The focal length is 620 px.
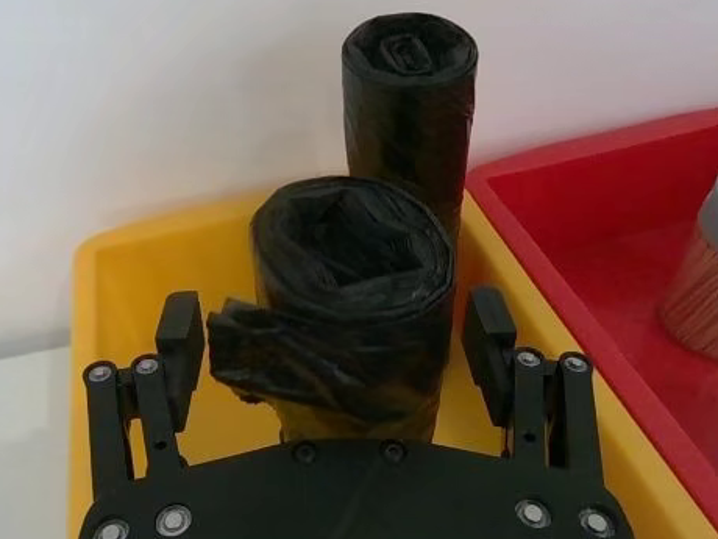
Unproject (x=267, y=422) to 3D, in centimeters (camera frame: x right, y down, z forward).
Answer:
(-4.5, 7.4, 29.8)

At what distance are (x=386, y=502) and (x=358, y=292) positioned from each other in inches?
1.83

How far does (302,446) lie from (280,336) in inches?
1.11

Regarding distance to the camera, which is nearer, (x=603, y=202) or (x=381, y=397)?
(x=381, y=397)

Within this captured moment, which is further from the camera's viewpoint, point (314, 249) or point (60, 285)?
point (60, 285)

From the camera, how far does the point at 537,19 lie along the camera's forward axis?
304 mm

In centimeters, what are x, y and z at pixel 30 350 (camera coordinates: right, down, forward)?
(-20.3, 5.0, 36.6)

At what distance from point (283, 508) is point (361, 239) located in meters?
0.067

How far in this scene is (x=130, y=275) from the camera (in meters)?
0.313

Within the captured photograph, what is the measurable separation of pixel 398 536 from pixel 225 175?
24.5 centimetres

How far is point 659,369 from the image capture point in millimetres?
318

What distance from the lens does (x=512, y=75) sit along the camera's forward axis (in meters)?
0.323

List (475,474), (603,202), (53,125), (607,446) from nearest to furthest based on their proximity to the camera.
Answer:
(475,474)
(607,446)
(53,125)
(603,202)

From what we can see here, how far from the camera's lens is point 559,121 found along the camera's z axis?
0.352 meters

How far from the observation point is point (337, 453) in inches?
4.96

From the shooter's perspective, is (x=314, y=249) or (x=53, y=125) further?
(x=53, y=125)

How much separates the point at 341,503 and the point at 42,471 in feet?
0.776

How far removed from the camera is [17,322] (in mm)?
350

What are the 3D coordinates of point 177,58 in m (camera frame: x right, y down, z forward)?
(-0.082, -0.095, 0.270)

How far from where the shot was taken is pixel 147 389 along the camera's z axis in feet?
0.482

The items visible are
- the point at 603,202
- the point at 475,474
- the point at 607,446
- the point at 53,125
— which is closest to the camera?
the point at 475,474

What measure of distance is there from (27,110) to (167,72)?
0.065 metres

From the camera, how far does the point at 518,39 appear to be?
0.309 meters
